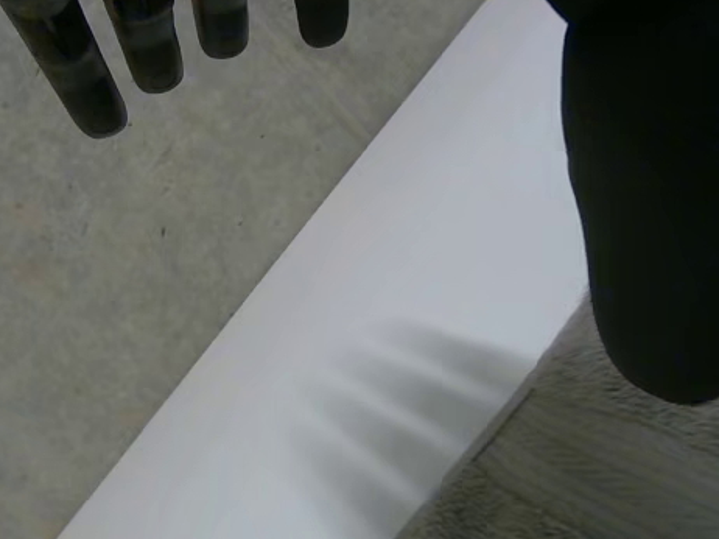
Of point x=42, y=373 and point x=464, y=374, which sits deeper in the scene?
point x=42, y=373
camera to point x=63, y=418 distance pls
Report lengths in cm. Digits only.
52.6
By what amount is point x=358, y=337 deeper than point x=461, y=340 (cm)? Digits only.
7.6
Tell me how far into the scene point x=478, y=273 sits, measured from the camera. Report lengths in cm. Digits only.
35.0
how far point x=358, y=337 from point x=63, y=418
Report lengths in cm. Digits only.
30.2
I want to know how far point x=42, y=373 is from point x=464, y=374. Report lengths in cm. Digits only.
39.0
